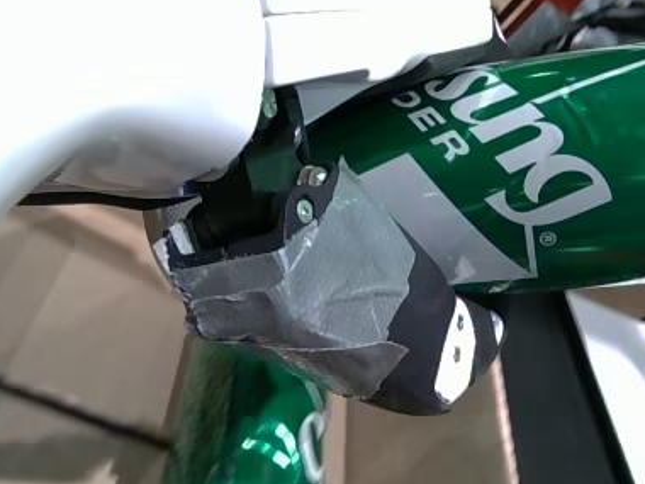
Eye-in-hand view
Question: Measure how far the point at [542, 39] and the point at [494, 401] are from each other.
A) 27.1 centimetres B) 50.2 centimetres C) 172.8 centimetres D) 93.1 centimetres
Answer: C

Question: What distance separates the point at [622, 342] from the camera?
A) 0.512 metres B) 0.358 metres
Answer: A

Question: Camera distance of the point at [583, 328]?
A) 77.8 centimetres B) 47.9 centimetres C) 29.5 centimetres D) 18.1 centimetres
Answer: B

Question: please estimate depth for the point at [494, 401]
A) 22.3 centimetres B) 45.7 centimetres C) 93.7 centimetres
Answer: A

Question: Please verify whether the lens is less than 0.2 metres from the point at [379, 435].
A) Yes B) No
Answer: B

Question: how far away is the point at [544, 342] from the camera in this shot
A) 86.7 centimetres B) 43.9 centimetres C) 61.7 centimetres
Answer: B

